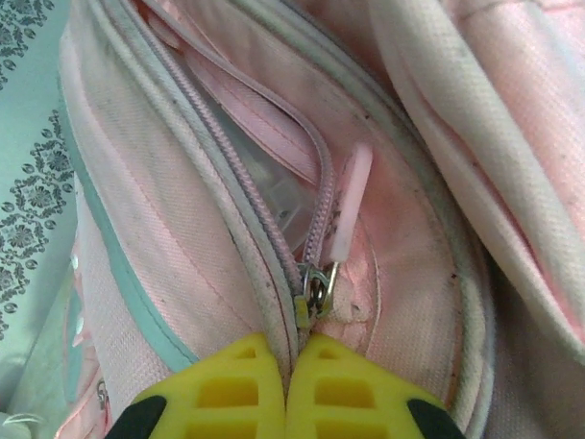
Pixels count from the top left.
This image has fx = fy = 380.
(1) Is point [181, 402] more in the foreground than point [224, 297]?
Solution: Yep.
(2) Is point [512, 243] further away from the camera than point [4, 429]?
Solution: Nope.
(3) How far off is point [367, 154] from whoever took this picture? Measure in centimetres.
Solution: Approximately 9.6 centimeters.
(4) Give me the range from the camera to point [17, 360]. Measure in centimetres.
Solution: Approximately 47.7 centimeters.
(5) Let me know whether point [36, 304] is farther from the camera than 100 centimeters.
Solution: Nope.
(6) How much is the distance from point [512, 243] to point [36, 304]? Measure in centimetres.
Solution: Approximately 59.1 centimeters.
